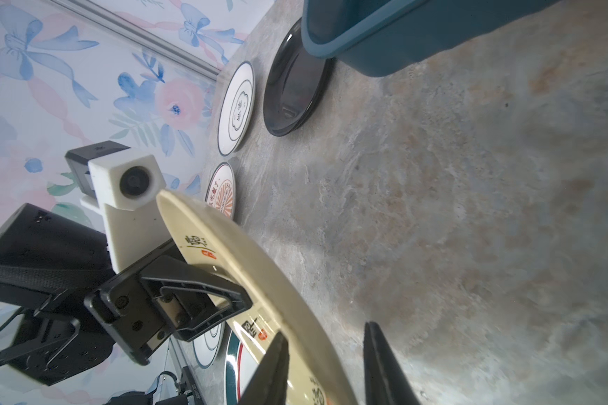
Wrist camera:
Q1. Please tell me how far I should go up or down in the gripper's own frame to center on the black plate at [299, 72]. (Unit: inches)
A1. Up by 4.0 in

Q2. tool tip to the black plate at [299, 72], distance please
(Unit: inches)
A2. About 13.2 in

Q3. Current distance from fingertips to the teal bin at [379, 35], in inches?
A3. About 6.5 in

